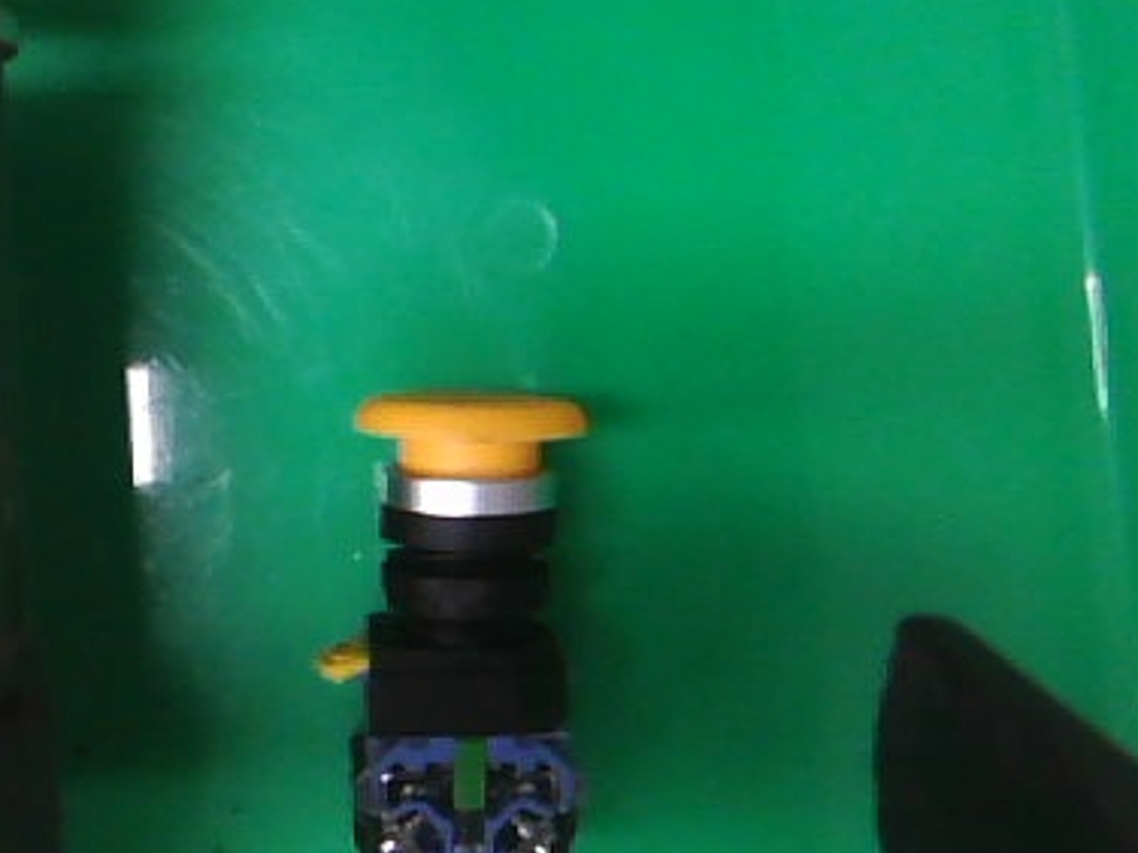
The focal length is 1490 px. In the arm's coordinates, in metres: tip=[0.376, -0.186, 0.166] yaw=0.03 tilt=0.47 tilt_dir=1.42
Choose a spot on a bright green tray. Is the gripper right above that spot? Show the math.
Bright green tray: pixel (743, 43)
Where the gripper would land: (431, 614)
Error right in the picture ~ 0.062 m
Error up in the picture ~ 0.102 m
Picture right, in the arm's axes = (cos(yaw), sin(yaw)) = (cos(0.03), sin(0.03)) = (1.000, 0.030)
Picture up, in the arm's axes = (-sin(yaw), cos(yaw)) = (-0.030, 1.000)
Move = error right * picture right + error up * picture up = 0.062 * (1.000, 0.030) + 0.102 * (-0.030, 1.000) = (0.059, 0.104) m
Goal = tip + move = (0.376, -0.186) + (0.059, 0.104) = (0.435, -0.082) m
Distance to move = sqrt(0.059**2 + 0.104**2) = 0.120 m
Lined up (within 0.02 m)? 0.120 >= 0.02, so no
